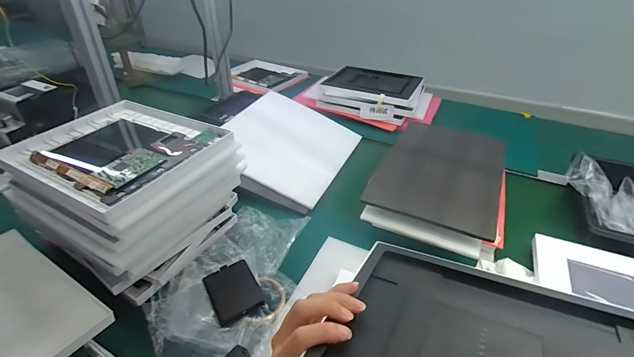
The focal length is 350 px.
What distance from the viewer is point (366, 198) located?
0.699 metres

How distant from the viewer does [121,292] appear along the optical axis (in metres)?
0.570

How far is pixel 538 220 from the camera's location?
81.8 cm

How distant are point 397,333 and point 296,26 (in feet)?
6.627

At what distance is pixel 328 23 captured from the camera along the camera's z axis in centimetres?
222.0

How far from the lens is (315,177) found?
0.905 meters

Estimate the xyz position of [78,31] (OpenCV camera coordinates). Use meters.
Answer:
(-0.544, -0.335, 0.795)

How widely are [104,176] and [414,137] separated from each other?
665 millimetres

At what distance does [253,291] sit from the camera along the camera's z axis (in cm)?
59.7

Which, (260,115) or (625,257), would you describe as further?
(260,115)

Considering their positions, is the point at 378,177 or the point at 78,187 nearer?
the point at 78,187

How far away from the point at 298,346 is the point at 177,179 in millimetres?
358

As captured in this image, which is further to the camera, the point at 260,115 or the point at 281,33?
the point at 281,33

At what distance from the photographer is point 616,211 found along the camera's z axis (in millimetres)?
712

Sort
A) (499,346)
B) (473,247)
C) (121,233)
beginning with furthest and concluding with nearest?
(473,247) > (121,233) > (499,346)

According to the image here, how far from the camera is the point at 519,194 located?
0.872 m

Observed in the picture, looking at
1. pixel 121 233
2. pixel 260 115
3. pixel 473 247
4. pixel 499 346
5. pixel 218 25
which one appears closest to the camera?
pixel 499 346

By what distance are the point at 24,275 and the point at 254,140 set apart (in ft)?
1.646

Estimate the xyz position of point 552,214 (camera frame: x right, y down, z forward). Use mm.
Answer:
(556, 86, 830)

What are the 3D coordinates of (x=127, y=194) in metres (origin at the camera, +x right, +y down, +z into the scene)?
(-0.271, 0.022, 0.494)

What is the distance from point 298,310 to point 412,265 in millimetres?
145

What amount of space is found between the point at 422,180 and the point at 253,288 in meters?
0.385

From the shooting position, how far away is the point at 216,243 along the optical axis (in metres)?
0.708
